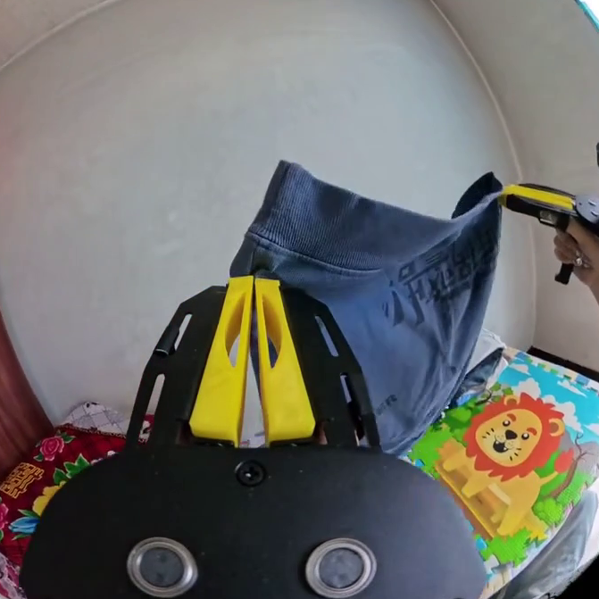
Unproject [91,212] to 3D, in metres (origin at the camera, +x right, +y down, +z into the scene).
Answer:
(-0.662, -0.274, 0.590)

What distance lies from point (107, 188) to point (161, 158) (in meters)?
0.207

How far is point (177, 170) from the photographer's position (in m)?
0.675

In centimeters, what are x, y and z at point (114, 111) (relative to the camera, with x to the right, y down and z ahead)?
(-61.0, -64.1, 54.1)

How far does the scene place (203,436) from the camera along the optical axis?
6.0 cm

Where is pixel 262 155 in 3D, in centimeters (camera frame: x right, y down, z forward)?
(-11.5, -49.8, 77.5)

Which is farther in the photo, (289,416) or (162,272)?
(162,272)

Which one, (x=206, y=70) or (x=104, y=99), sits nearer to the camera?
(x=104, y=99)

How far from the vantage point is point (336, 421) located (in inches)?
2.67

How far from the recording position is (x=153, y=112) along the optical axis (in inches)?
23.55

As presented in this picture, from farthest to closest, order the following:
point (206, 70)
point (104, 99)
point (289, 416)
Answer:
point (206, 70) > point (104, 99) > point (289, 416)

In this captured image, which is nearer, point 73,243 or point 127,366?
point 73,243

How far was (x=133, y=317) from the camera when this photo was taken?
0.705 meters

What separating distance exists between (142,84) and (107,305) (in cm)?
80.3

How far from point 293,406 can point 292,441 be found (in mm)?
10

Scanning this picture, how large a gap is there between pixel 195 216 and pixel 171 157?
0.220 m

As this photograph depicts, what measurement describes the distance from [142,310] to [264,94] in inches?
35.39

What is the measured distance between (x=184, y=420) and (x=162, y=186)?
82.7 centimetres

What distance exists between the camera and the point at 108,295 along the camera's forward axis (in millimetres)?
661

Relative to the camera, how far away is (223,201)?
29.65 inches

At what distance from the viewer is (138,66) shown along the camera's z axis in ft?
1.724

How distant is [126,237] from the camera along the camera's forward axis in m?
0.653

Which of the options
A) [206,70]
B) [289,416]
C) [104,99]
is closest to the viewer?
[289,416]
